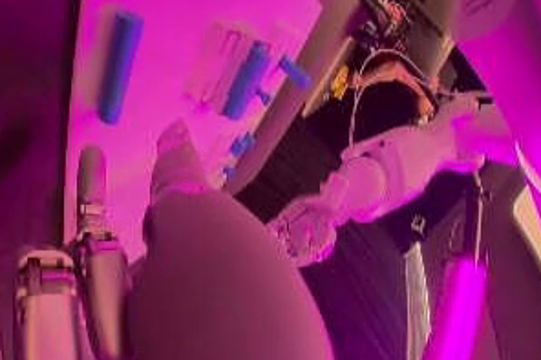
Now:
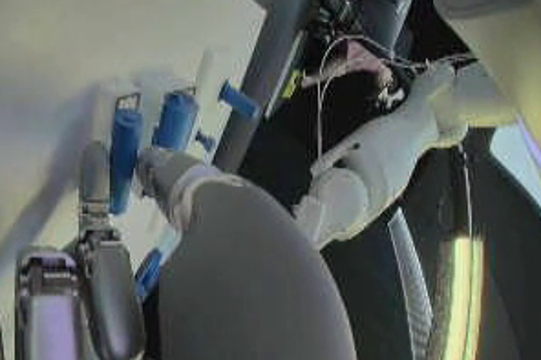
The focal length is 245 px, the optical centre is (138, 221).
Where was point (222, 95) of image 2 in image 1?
[280, 64]
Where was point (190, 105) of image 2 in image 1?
[266, 57]
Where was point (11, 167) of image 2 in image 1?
[162, 46]
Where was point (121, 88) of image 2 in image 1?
[229, 25]
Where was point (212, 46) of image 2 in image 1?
[280, 21]
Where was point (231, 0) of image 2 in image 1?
out of view
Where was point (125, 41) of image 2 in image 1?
out of view
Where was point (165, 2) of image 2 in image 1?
out of view
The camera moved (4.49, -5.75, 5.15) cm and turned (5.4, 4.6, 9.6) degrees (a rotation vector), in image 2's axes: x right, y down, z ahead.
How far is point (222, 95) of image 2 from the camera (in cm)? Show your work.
Same point in image 1: (280, 64)
Lens distortion: too large to triangulate
Depth by eye ≈ 23.6 cm
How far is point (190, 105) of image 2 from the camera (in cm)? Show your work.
Same point in image 1: (266, 57)
Lens distortion: too large to triangulate
Depth by eye ≈ 14.4 cm
